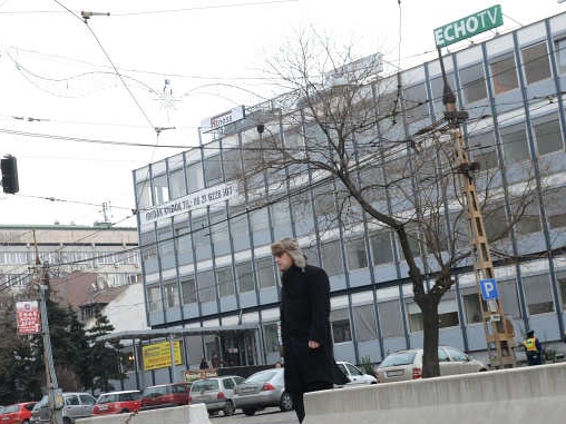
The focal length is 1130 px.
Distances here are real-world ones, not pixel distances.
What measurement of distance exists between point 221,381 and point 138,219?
32.4m

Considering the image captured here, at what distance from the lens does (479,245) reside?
3050cm

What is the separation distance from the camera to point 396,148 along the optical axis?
124 feet

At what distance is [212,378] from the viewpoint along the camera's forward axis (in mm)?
40612

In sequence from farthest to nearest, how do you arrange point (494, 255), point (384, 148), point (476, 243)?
1. point (494, 255)
2. point (384, 148)
3. point (476, 243)

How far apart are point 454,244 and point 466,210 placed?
8116 mm

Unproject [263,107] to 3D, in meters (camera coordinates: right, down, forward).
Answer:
(-0.69, -3.63, 39.02)

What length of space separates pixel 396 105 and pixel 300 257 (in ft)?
94.2

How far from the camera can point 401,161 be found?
3984 cm

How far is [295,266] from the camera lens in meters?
9.09

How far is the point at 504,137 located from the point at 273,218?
52.0 feet

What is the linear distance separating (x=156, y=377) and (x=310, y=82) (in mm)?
44186

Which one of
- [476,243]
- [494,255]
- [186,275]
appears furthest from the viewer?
[186,275]

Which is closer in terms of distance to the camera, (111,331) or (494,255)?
(494,255)

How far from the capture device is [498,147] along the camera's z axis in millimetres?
44425

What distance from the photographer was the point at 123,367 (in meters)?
76.1

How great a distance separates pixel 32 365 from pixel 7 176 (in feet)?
166

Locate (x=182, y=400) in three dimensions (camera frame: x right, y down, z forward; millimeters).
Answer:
(-3836, 7135, 42735)

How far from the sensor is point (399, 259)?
5716 cm

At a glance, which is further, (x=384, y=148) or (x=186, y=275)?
(x=186, y=275)

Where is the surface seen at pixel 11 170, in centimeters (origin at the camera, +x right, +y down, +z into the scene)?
(-632, -96, 2584)

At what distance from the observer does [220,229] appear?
2671 inches
